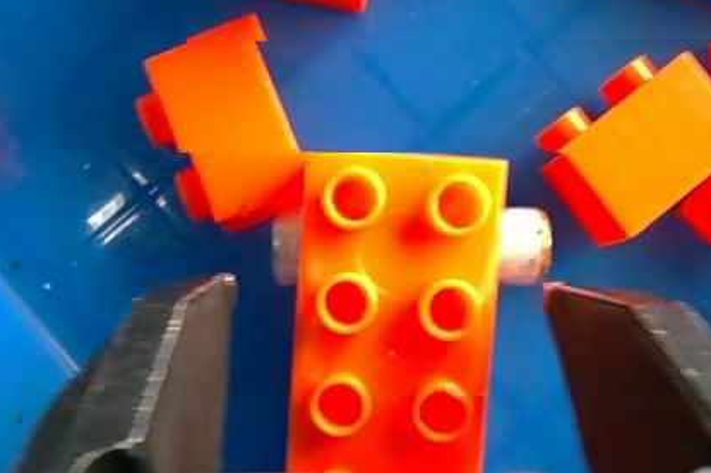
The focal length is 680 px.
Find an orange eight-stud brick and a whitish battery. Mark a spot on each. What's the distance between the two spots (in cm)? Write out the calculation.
Orange eight-stud brick: at (396, 321), depth: about 10.5 cm
Whitish battery: at (530, 240), depth: about 11.3 cm
Gap in the image plane: about 2.6 cm
Depth gap = 11.3 - 10.5 = 0.8 cm
Distance = sqrt(gap in the image plane^2 + depth gap^2) = sqrt(2.6^2 + 0.8^2) = 2.7 cm
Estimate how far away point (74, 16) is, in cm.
14.0
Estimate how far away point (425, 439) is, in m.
0.104
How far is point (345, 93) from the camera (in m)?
0.138
